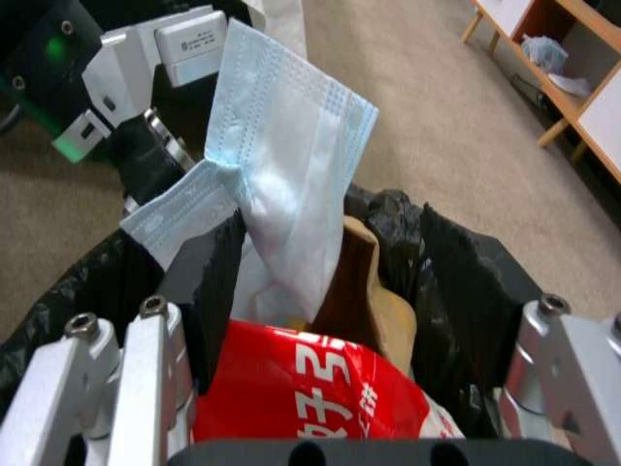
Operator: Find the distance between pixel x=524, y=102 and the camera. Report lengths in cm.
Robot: 166.1
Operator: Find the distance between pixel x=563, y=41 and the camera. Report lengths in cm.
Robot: 152.8
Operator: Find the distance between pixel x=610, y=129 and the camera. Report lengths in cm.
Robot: 115.7
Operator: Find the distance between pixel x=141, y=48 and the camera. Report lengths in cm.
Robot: 16.7
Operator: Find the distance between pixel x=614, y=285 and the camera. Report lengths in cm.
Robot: 101.9
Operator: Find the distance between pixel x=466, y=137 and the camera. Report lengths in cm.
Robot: 124.1
